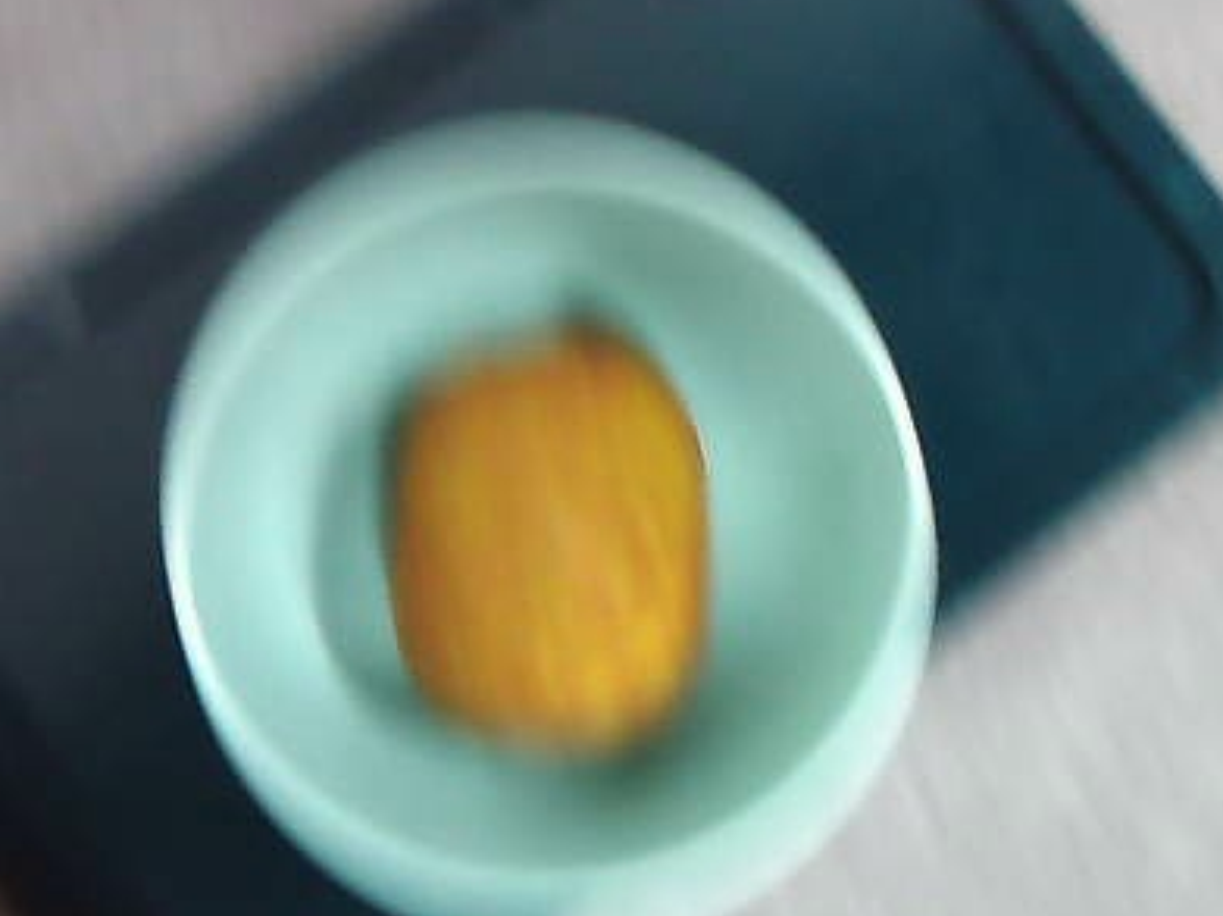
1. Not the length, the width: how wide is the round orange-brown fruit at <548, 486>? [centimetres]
5.5 centimetres
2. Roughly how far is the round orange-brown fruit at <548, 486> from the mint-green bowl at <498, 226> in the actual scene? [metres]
0.047 metres
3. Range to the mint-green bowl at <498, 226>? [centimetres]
24.7 centimetres
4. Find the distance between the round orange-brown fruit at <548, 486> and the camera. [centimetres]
24.0 centimetres
